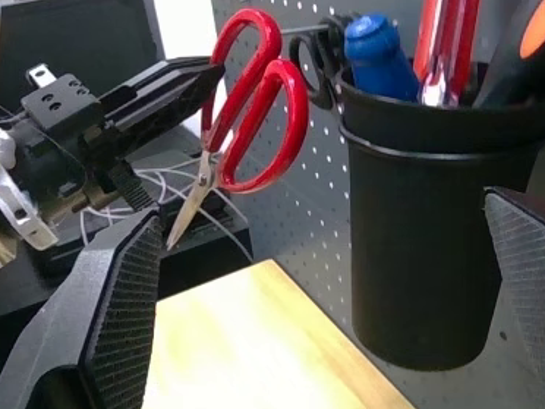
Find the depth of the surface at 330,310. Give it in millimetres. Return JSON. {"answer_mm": 541}
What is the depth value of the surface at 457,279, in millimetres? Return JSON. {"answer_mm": 204}
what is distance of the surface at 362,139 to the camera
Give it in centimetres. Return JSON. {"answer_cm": 19.5}
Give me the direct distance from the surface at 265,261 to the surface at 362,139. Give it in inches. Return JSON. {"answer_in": 17.9}
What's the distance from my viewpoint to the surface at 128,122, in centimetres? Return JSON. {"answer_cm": 29.7}
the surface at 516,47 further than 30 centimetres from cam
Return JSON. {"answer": false}
